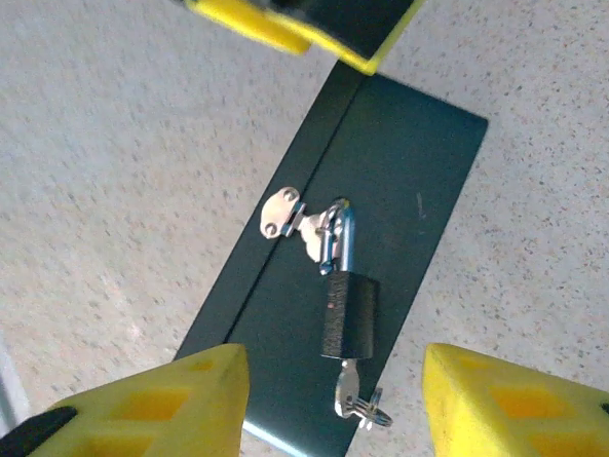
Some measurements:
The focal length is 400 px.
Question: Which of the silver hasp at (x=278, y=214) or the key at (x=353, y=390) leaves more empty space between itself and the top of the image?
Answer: The key.

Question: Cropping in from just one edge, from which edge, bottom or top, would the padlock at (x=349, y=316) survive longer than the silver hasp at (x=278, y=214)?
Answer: Top.

